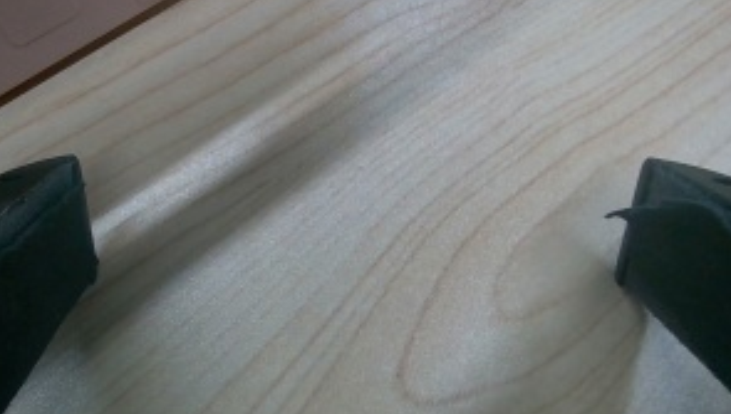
Measured from the camera, the point at [717, 80] is 116 mm away.
The camera is separated from the point at [231, 194] by 97 mm.
From the viewpoint of this photo, the point at [18, 102] is 99 mm away.
The point at [189, 214] appears at a camera distance of 95 mm.
A string stretched from the point at [189, 214] to the point at [231, 194] would measure 8 mm.
